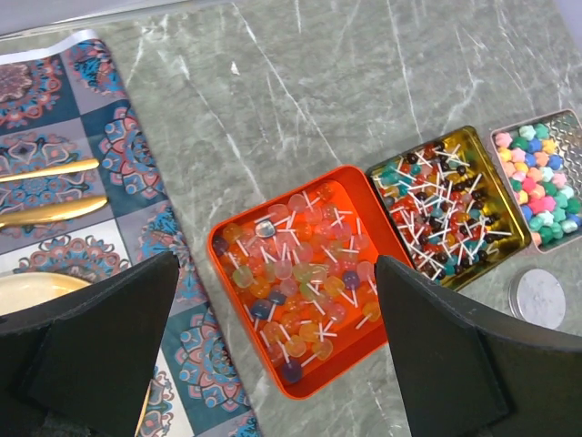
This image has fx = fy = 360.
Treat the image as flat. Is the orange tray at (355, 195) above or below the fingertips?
Above.
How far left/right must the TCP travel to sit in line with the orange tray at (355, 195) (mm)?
80 mm to the right.
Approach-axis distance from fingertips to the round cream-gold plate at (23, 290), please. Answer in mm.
72 mm.
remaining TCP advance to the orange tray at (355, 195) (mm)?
211 mm.
